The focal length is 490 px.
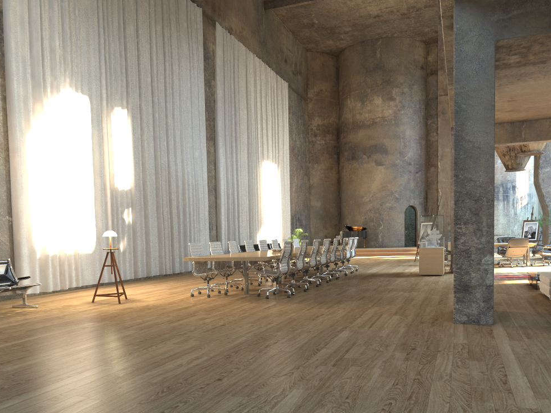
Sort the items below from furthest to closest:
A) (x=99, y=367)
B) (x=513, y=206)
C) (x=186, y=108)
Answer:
(x=513, y=206) → (x=186, y=108) → (x=99, y=367)

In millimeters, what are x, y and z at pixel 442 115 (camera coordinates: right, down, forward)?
(6615, -3556, 20062)

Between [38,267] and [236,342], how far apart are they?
265 inches

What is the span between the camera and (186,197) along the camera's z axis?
15.4 metres

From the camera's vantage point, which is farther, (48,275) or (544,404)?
(48,275)

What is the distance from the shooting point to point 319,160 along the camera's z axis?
29067mm

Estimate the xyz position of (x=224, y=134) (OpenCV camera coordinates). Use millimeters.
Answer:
(-1869, -2591, 18492)

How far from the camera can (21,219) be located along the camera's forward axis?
31.7ft

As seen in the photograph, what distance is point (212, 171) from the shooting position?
17.7 meters

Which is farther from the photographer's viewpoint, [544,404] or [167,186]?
[167,186]

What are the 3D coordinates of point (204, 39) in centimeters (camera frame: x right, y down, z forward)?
(-242, -564, 1772)

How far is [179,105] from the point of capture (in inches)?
613

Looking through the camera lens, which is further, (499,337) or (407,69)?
(407,69)

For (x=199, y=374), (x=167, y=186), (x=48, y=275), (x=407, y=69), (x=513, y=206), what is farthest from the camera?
(x=407, y=69)

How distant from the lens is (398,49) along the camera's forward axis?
2752 cm

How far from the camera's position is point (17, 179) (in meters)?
9.70

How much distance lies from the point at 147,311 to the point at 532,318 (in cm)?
542

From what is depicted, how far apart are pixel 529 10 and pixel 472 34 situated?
606 millimetres

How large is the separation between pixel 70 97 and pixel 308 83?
1965 cm

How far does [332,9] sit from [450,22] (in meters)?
18.7

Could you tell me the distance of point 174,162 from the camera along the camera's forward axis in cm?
1511

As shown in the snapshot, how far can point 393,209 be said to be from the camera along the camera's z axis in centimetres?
2699

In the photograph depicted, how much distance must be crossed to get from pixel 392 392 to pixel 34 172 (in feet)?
29.7
